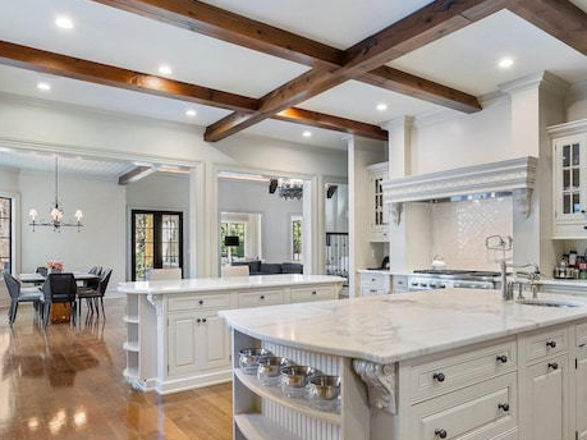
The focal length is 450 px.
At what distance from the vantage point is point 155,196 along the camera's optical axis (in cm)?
1087

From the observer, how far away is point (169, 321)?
12.2 feet

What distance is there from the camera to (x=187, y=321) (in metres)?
3.80

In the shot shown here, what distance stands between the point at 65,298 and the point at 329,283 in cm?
430

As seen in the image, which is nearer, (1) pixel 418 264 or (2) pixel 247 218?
(1) pixel 418 264

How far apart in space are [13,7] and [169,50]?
3.65ft

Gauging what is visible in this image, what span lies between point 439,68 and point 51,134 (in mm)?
4301

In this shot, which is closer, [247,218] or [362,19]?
[362,19]

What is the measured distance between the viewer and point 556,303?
2704mm

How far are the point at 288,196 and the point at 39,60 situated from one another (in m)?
6.50

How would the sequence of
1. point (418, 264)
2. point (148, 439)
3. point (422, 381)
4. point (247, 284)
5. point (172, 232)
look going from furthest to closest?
point (172, 232), point (418, 264), point (247, 284), point (148, 439), point (422, 381)

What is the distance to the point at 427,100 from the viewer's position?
480cm

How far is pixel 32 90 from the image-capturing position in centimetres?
490

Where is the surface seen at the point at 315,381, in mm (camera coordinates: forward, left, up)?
(1855, -93, -687)

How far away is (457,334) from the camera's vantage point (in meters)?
1.78

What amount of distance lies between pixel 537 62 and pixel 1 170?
375 inches

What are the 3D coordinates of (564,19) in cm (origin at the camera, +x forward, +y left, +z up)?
(309, -188, 138)

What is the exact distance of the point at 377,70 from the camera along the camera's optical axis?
4.07 meters

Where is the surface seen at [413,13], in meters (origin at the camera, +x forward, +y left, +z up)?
(3.20, -0.86, 1.46)

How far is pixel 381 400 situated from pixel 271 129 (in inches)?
211

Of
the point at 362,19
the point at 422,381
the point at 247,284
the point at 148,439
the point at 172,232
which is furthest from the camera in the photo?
the point at 172,232

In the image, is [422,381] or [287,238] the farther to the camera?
[287,238]

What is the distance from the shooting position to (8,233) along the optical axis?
9353 mm
